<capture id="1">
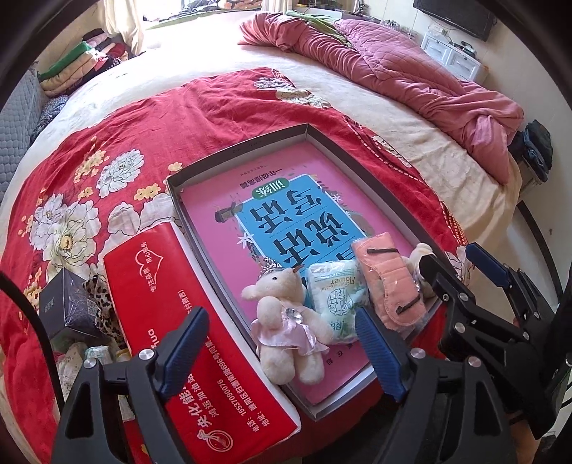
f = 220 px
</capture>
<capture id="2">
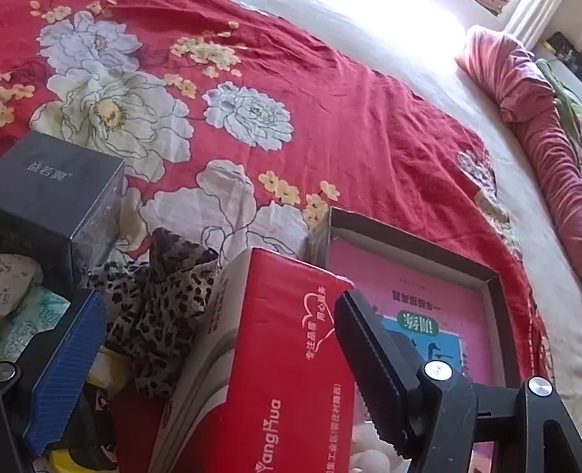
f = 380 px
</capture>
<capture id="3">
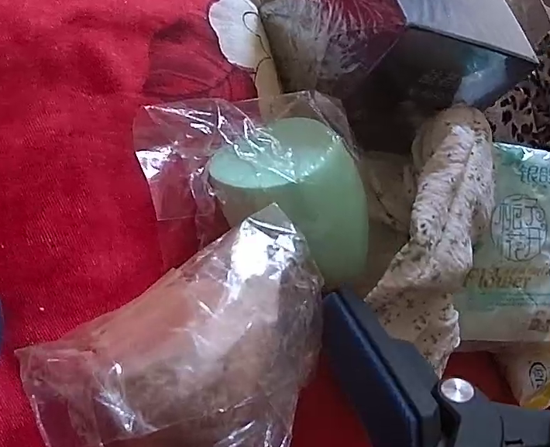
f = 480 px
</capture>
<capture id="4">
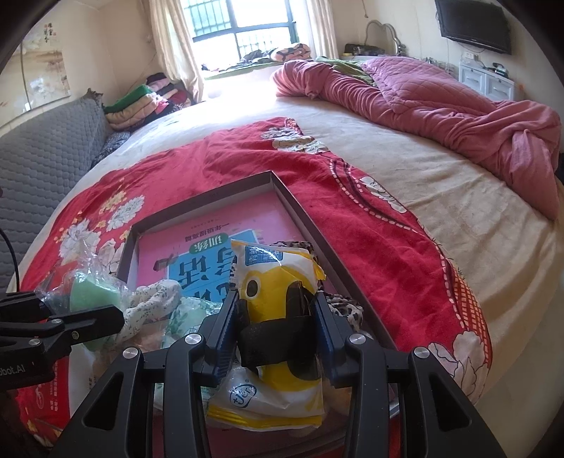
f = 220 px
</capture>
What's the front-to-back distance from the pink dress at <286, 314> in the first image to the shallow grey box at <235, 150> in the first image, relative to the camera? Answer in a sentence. The range offset of the shallow grey box at <235, 150> in the first image beyond the pink dress at <286, 314> in the first image is 11.2 cm.
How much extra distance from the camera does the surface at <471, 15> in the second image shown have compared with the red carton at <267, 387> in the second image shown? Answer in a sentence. The front-to-back separation from the red carton at <267, 387> in the second image shown back to the surface at <471, 15> in the second image shown is 218.9 cm.
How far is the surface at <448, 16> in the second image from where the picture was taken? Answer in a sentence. Measured from the camera, the surface at <448, 16> in the second image is 236.9 cm away.
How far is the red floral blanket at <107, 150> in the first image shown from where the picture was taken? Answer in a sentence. The distance between the lens and the red floral blanket at <107, 150> in the first image shown is 30.8 cm.
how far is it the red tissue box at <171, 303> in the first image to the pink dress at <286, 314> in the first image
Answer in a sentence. The estimated distance from the pink dress at <286, 314> in the first image to the red tissue box at <171, 303> in the first image is 8.1 cm.
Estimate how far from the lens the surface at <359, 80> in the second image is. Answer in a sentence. Measured from the camera, the surface at <359, 80> in the second image is 56.5 cm away.
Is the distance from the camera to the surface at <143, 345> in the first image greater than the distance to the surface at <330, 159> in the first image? No.
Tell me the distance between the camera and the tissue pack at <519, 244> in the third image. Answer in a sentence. The z-distance from the camera to the tissue pack at <519, 244> in the third image is 15.9 cm.
